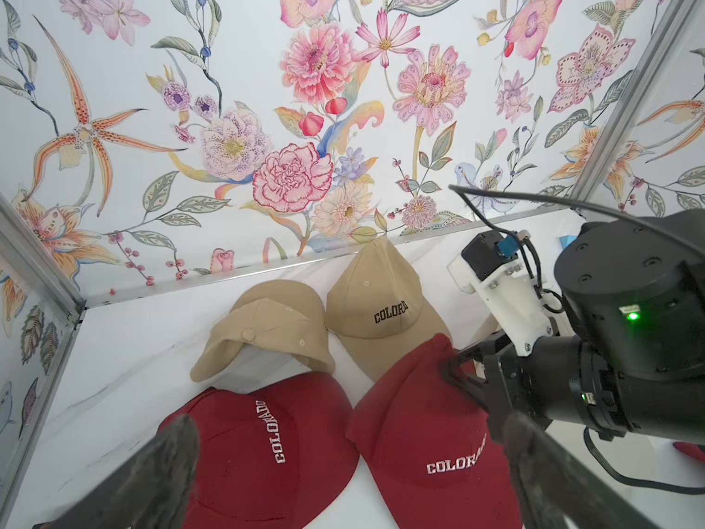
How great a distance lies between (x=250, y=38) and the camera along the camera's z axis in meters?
0.44

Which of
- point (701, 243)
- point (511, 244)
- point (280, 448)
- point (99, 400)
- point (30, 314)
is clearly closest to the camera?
point (701, 243)

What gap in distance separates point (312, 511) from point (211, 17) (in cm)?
59.0

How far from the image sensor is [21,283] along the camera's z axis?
0.51m

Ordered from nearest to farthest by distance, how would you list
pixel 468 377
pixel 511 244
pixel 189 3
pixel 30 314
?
pixel 511 244, pixel 468 377, pixel 189 3, pixel 30 314

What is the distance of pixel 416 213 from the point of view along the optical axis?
73.8cm

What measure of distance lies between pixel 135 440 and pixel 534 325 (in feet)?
1.61

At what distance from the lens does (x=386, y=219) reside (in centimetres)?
71.6

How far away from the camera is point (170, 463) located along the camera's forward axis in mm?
83

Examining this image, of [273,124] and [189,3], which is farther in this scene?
[273,124]

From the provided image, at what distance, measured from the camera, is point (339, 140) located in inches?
22.43

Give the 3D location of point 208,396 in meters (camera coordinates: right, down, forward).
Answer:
(-0.169, 0.145, 0.374)

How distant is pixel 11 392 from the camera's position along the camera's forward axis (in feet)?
1.52

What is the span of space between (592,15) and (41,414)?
110.4cm

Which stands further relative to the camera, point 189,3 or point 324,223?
point 324,223

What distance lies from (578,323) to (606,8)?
0.71m

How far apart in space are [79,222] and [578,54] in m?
0.96

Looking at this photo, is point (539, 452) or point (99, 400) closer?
point (539, 452)

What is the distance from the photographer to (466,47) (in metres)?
0.54

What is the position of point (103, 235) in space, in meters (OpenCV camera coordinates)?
(-0.432, -0.048, 0.543)

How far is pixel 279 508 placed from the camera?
0.35m

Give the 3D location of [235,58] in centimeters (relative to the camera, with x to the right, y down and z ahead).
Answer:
(-17.0, -27.8, 44.6)

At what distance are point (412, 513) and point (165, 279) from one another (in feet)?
1.88
